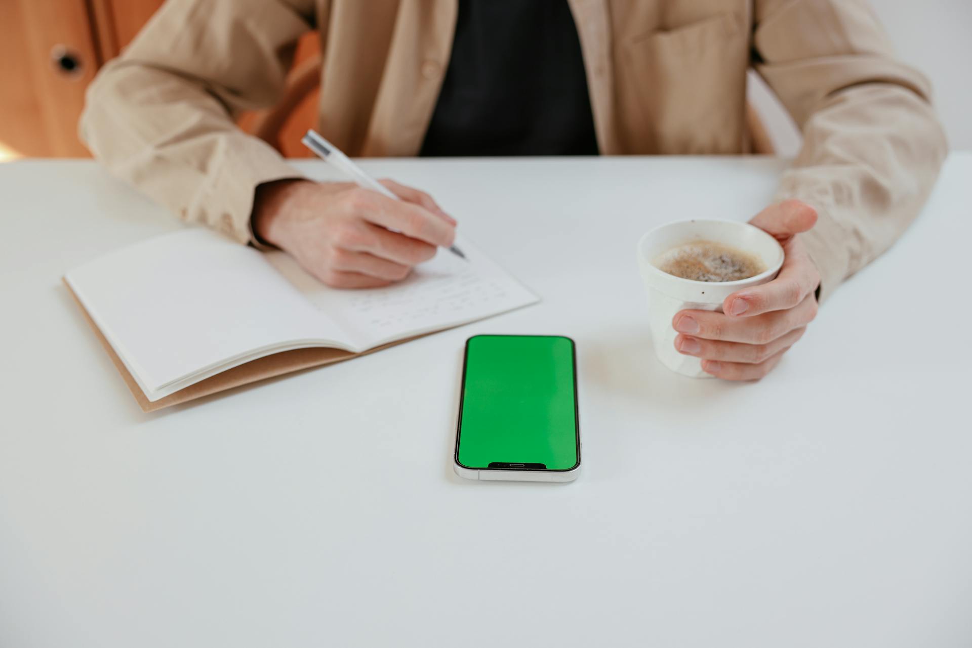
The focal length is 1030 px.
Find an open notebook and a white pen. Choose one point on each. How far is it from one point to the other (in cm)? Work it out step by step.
Open notebook: at (262, 310), depth ~ 67.7 cm
White pen: at (351, 168), depth ~ 73.5 cm
Gap in the image plane ~ 11.4 cm
Depth gap = 73.5 - 67.7 = 5.8 cm
Distance = sqrt(gap in the image plane**2 + depth gap**2) = sqrt(11.4**2 + 5.8**2) = 12.8 cm
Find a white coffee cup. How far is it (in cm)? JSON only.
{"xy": [696, 291], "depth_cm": 60.5}
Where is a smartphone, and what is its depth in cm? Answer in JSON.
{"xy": [518, 409], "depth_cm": 61.3}
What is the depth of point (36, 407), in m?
0.625
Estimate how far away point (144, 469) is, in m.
0.585
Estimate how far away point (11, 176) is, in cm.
89.1
